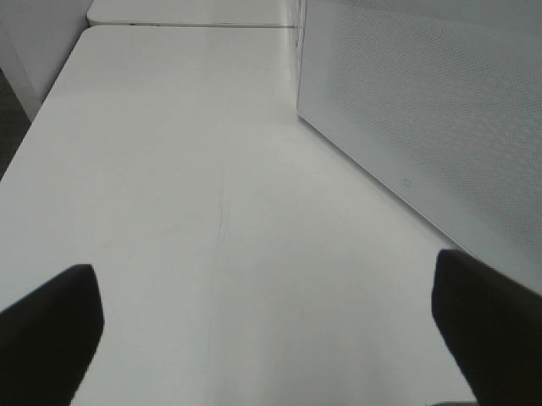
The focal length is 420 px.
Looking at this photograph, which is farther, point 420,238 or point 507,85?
point 420,238

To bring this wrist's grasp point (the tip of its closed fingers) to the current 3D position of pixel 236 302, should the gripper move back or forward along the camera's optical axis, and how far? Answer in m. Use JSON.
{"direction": "forward", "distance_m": 0.255}

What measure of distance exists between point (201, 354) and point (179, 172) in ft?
0.704

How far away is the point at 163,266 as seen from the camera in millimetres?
400

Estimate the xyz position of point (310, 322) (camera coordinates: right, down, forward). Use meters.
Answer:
(0.035, 0.120, 0.364)

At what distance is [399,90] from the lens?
0.391 meters

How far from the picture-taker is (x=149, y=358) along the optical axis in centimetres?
34.2

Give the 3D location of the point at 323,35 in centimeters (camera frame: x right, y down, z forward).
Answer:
(5.7, -15.8, 44.3)

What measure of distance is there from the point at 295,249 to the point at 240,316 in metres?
0.087

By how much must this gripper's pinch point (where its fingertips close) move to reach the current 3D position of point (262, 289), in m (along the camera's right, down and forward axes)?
(-0.007, 0.065, 0.264)

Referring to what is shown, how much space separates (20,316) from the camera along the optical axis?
0.291ft

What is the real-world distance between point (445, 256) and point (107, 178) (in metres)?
0.430

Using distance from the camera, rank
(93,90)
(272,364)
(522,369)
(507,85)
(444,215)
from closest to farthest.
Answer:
(522,369) → (507,85) → (272,364) → (444,215) → (93,90)

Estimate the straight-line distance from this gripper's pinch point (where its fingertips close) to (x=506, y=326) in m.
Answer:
0.059

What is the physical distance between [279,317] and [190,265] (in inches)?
3.91

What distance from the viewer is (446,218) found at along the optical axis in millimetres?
416

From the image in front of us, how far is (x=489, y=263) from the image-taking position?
1.293 feet

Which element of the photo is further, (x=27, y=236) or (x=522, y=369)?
(x=27, y=236)

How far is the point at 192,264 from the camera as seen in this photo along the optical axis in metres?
0.402

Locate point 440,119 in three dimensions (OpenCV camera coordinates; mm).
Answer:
(149, -57, 367)

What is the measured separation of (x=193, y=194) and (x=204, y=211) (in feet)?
0.093

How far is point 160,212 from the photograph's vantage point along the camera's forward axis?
1.456 ft

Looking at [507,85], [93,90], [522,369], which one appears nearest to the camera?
[522,369]

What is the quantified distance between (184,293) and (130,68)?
1.286 ft

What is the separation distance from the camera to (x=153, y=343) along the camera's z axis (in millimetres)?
350

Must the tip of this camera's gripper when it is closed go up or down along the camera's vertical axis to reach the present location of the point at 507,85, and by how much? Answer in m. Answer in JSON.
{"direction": "up", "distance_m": 0.103}

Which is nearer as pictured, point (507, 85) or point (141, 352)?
point (507, 85)
